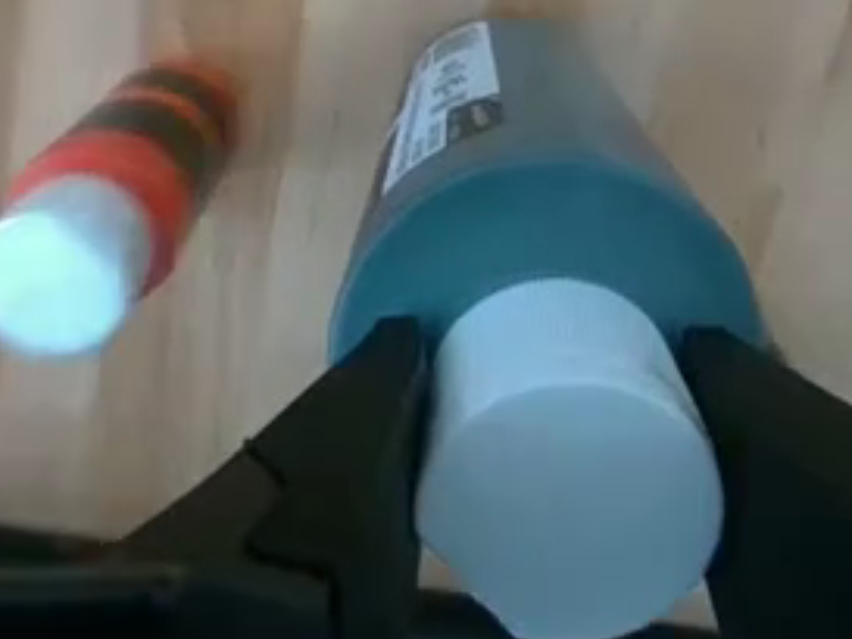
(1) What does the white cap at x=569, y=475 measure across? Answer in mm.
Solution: 25 mm
